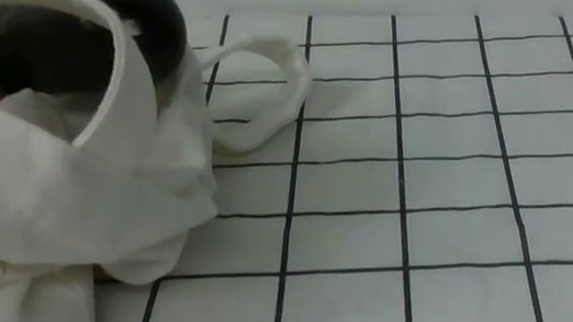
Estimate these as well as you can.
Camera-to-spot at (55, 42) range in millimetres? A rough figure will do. 375 millimetres or so.
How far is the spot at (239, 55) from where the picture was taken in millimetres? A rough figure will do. It's 575 millimetres away.
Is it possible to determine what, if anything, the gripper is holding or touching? It cannot be determined with certainty, because no gripper fingers are clearly distinguishable in the view.
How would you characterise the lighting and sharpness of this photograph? The lighting is rather dim and the image is somewhat soft and blurry.
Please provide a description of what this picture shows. The picture shows a soft white item with a looped strap, together with a dark rounded shape, on the left side of a white surface marked with a grid of black lines.
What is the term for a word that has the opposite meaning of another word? An antonym
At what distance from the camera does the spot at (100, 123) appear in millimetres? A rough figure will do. The spot at (100, 123) sits about 321 millimetres away.
